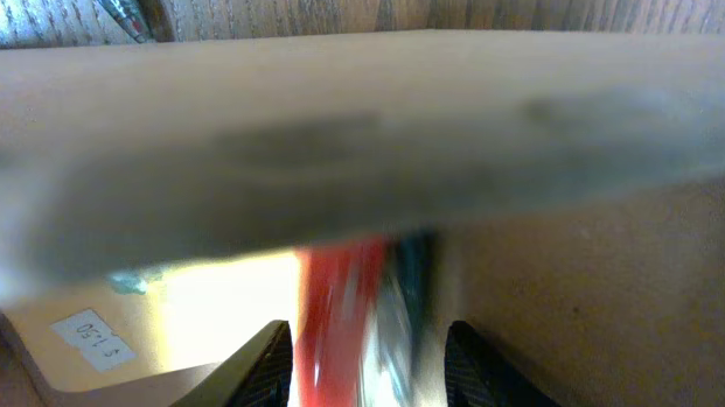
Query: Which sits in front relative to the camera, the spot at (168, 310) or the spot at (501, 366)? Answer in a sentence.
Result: Checking the spot at (168, 310) against the spot at (501, 366), the one with less depth is the spot at (501, 366).
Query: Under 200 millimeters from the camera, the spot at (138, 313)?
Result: yes
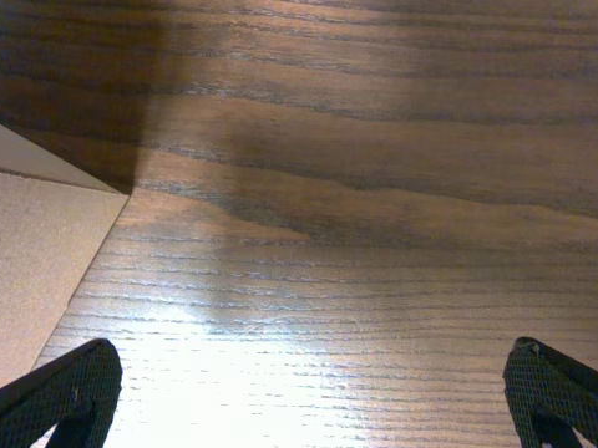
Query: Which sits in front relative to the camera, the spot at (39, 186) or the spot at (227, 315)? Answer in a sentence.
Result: Checking the spot at (39, 186) against the spot at (227, 315), the one with less depth is the spot at (39, 186).
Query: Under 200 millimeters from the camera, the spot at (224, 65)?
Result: yes
